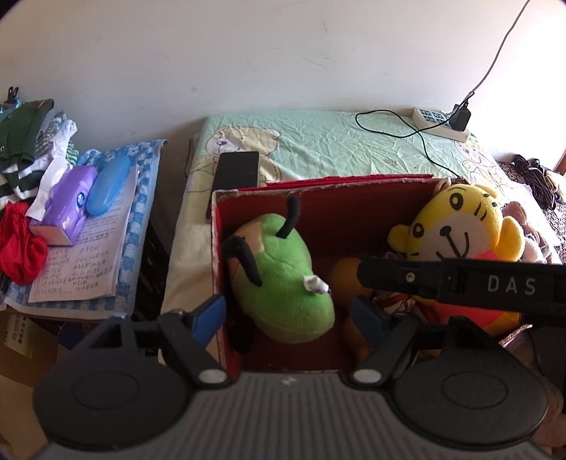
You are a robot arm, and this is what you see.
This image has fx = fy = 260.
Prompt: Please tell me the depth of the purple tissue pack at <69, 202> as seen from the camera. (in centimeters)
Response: Looks like 32.3 centimeters.

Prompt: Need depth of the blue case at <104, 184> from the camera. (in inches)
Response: Close to 15.3 inches.

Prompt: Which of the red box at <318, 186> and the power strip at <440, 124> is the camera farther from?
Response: The power strip is further.

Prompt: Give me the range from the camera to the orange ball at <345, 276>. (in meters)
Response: Roughly 0.266 meters from the viewpoint.

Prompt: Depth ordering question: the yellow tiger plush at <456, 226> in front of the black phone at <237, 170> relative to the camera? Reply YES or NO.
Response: YES.

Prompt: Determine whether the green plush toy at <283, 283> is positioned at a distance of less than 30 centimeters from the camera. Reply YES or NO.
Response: YES.

